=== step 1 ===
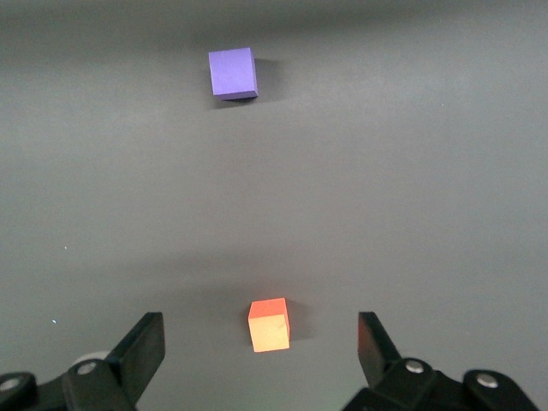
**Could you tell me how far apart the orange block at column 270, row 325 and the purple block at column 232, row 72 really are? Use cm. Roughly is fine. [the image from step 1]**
approximately 40 cm

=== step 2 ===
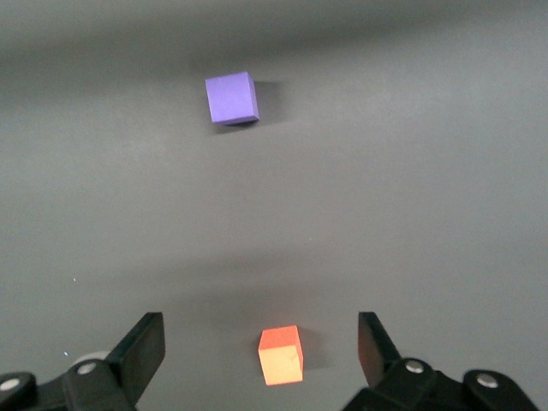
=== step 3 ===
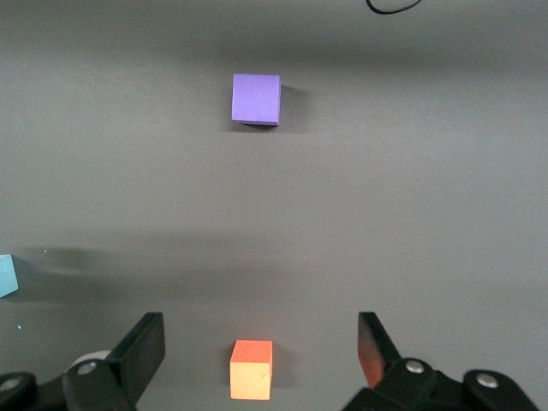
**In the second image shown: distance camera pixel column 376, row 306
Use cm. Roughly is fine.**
approximately 55 cm

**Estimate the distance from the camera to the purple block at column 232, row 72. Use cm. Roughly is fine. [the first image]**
approximately 48 cm

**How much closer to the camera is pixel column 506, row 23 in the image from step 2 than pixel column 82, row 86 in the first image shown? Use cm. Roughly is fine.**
8 cm

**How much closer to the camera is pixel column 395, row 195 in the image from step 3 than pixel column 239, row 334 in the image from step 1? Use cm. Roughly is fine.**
11 cm

